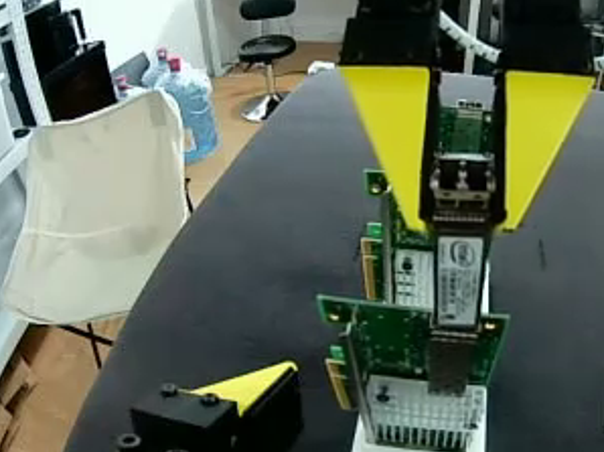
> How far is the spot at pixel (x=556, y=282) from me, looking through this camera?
302 mm
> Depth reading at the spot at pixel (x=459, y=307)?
111 mm
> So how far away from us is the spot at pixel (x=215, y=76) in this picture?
2914 mm
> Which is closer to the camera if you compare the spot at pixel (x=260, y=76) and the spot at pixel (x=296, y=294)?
The spot at pixel (x=296, y=294)
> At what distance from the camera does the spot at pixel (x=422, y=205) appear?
99 mm
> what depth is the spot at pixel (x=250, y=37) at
3018 mm
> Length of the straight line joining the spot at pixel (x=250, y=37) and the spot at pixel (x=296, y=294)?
3072 mm
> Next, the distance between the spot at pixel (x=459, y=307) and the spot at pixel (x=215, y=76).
3081 mm
